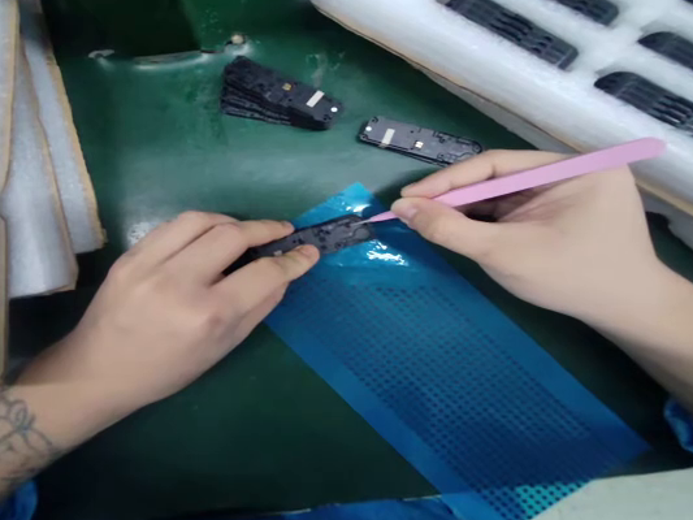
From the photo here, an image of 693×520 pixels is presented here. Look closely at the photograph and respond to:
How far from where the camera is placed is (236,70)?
0.200 metres

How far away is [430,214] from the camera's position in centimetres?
19.7

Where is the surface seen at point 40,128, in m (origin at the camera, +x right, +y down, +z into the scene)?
(-0.156, -0.088, 0.175)

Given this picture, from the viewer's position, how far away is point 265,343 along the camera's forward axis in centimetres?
24.2

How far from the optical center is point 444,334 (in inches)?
10.29

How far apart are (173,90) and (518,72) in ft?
0.594

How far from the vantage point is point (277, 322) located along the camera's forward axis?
0.242 metres

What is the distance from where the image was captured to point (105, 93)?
207mm

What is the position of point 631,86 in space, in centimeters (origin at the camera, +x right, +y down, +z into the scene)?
(13.0, -10.8, 20.3)

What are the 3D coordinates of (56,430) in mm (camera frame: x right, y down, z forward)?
(-128, 99, 177)

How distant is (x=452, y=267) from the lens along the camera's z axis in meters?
0.255

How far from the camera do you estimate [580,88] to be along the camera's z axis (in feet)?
0.627

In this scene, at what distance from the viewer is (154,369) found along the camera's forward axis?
17.2 centimetres

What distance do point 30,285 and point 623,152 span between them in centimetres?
25.6
